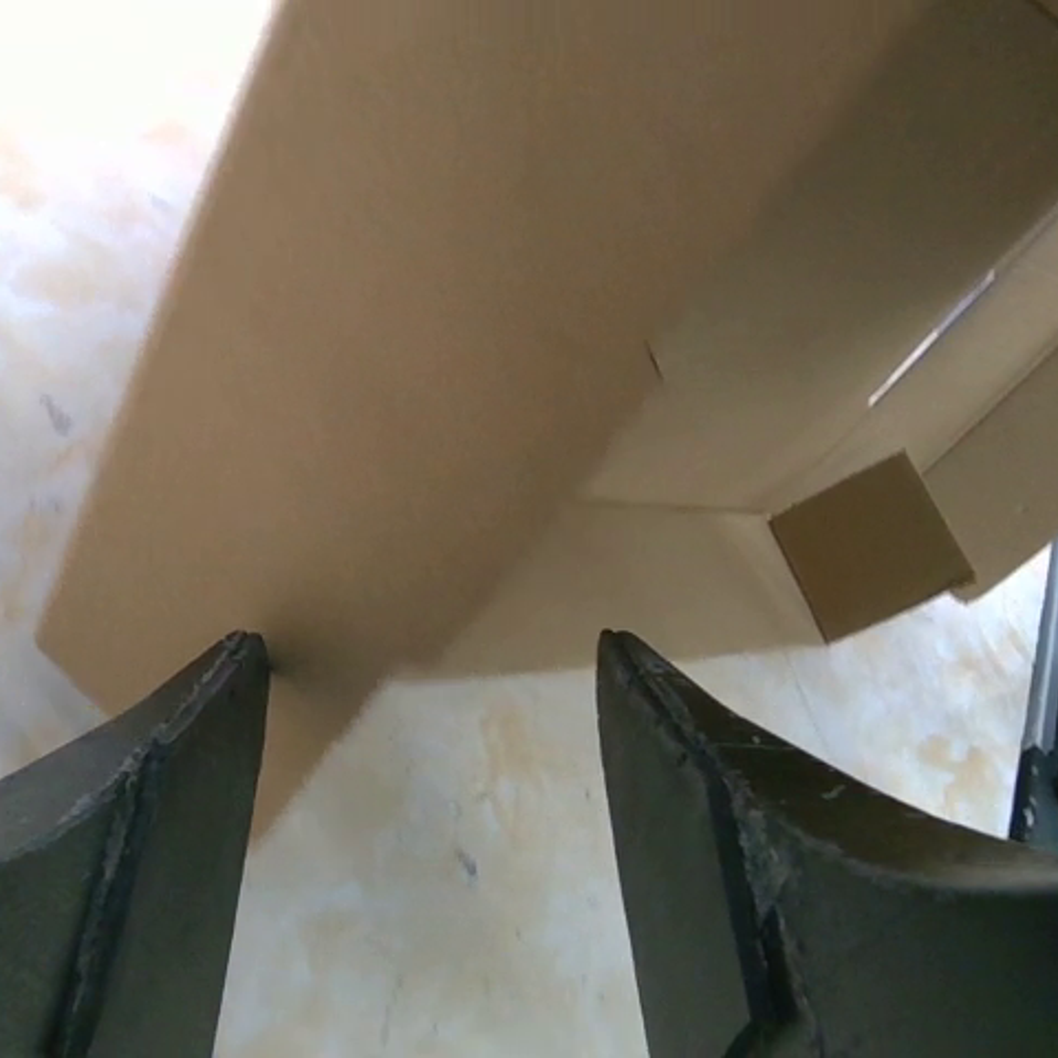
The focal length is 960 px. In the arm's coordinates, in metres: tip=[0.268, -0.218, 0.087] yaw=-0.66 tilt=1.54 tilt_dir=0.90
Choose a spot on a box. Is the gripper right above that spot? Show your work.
Box: pixel (461, 450)
Going straight down, the gripper lands at: (427, 652)
Offset right in the picture ≈ -0.014 m, ignoring height (the point only appears right of the landing spot because of the viewpoint)
Offset up in the picture ≈ 0.010 m
Picture right, in the arm's axes = (cos(yaw), sin(yaw)) = (cos(-0.66), sin(-0.66)) = (0.790, -0.613)
Picture up, in the arm's axes = (-sin(yaw), cos(yaw)) = (0.613, 0.790)
Move = offset right × picture right + offset up × picture up = -0.014 × (0.790, -0.613) + 0.010 × (0.613, 0.790) = (-0.005, 0.016) m
Goal = tip + move = (0.268, -0.218) + (-0.005, 0.016) = (0.263, -0.202) m
Length of the move = √((-0.005)² + 0.016²) = 0.017 m
Lined up (within 0.02 m)? 0.017 < 0.02, so yes
